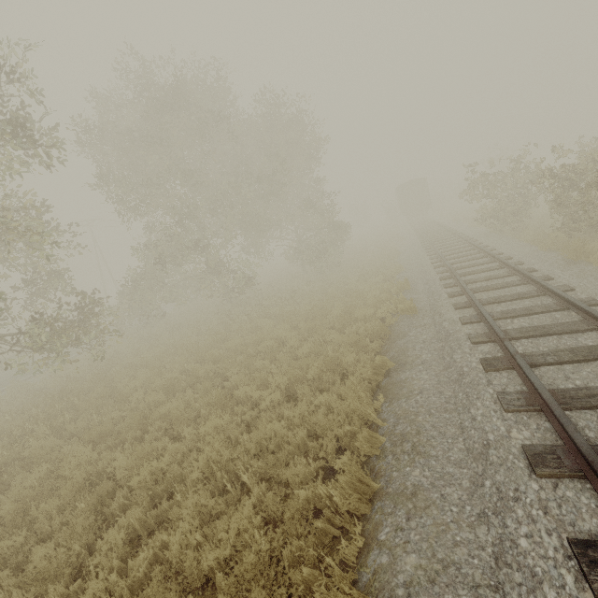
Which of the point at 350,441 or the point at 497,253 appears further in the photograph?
the point at 497,253

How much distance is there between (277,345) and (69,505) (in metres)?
6.33

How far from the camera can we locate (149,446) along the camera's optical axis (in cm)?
603

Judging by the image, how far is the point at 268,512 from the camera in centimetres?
422

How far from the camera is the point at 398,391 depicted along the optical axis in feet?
18.1

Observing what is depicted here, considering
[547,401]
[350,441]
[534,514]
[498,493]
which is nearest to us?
[534,514]

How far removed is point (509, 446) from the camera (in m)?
3.51

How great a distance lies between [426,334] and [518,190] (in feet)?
42.0

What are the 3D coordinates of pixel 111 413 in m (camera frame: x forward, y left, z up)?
(8.69, 5.44, -3.33)

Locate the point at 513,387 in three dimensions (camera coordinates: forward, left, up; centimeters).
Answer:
(442, -317, -131)

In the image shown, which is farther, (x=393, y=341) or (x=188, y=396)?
(x=188, y=396)

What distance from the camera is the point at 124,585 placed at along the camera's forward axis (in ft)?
12.0

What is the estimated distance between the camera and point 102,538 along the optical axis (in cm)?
485

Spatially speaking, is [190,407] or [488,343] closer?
[488,343]

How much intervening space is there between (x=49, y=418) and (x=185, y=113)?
45.6 ft

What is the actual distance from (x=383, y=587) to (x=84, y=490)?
18.2ft

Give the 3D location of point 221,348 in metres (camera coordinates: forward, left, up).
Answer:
(11.79, 3.04, -1.97)

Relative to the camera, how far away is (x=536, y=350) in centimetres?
509

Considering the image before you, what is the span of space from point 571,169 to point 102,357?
63.7 ft

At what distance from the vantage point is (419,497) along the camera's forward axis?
3.39m

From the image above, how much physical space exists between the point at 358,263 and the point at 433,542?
64.8ft

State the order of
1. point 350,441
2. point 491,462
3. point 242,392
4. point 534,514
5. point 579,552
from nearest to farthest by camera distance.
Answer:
point 579,552
point 534,514
point 491,462
point 350,441
point 242,392

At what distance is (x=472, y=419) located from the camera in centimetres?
416
